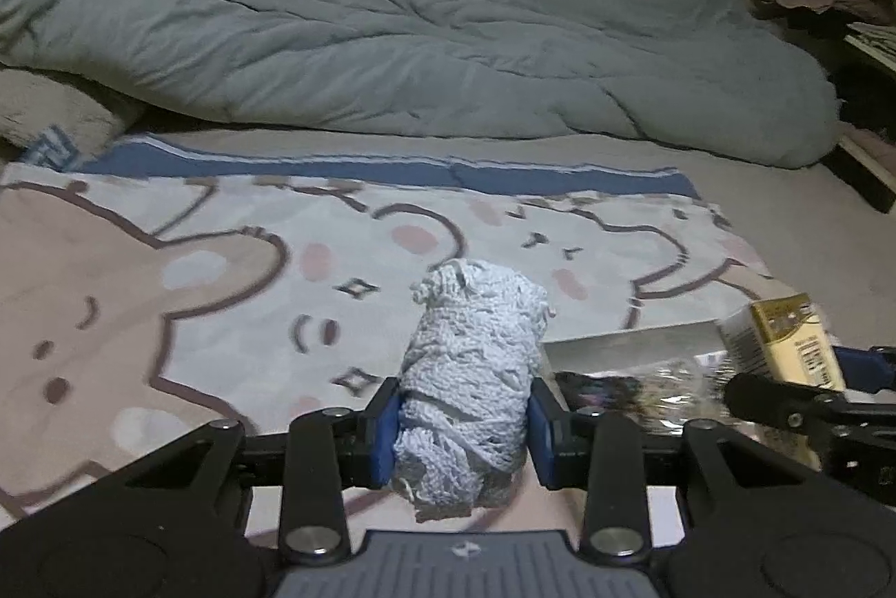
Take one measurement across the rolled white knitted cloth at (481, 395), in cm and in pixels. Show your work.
Physical span: about 3.4 cm
Opposite edges: (399, 383), (527, 402)
Apparent span = sqrt((527 - 399)^2 + (402 - 383)^2) = 129 px
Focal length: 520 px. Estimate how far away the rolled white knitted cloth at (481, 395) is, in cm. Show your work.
Depth = focal length * physical span / apparent span = 520 * 3.4 / 129 = 13.7 cm
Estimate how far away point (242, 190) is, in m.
0.51
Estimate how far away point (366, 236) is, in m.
0.51
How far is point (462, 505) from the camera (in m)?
0.12
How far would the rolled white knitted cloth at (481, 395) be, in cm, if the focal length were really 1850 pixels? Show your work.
Depth = focal length * physical span / apparent span = 1850 * 3.4 / 129 = 48.8 cm
